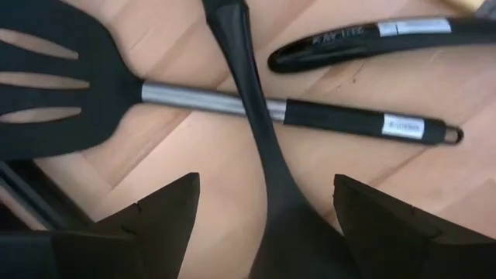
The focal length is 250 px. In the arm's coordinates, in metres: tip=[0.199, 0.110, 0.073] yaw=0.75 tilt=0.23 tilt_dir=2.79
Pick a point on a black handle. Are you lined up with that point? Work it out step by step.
Black handle: pixel (263, 155)
Going straight down, the gripper lands at: (270, 152)
Gap right in the image ≈ -0.004 m
Gap up in the image ≈ -0.002 m
Image right, in the arm's axes = (cos(yaw), sin(yaw)) = (cos(0.75), sin(0.75)) = (0.732, 0.682)
Image up, in the arm's axes = (-sin(yaw), cos(yaw)) = (-0.682, 0.732)
Move = gap right * image right + gap up * image up = -0.004 * (0.732, 0.682) + (-0.002) * (-0.682, 0.732) = (-0.002, -0.004) m
Target = tip + move = (0.199, 0.110) + (-0.002, -0.004) = (0.197, 0.106) m
Length of the move = sqrt((-0.002)^2 + (-0.004)^2) = 0.004 m
Lined up (within 0.02 m)? 0.004 < 0.02, so yes
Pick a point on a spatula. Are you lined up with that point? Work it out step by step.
Spatula: pixel (105, 85)
Going straight down, the gripper lands at: (270, 152)
Gap right in the image ≈ -0.123 m
Gap up in the image ≈ 0.047 m
Image right, in the arm's axes = (cos(yaw), sin(yaw)) = (cos(0.75), sin(0.75)) = (0.732, 0.682)
Image up, in the arm's axes = (-sin(yaw), cos(yaw)) = (-0.682, 0.732)
Move = gap right * image right + gap up * image up = -0.123 * (0.732, 0.682) + 0.047 * (-0.682, 0.732) = (-0.122, -0.049) m
Target = tip + move = (0.199, 0.110) + (-0.122, -0.049) = (0.077, 0.061) m
Length of the move = sqrt((-0.122)^2 + (-0.049)^2) = 0.131 m
Lined up (within 0.02 m)? 0.131 >= 0.02, so no
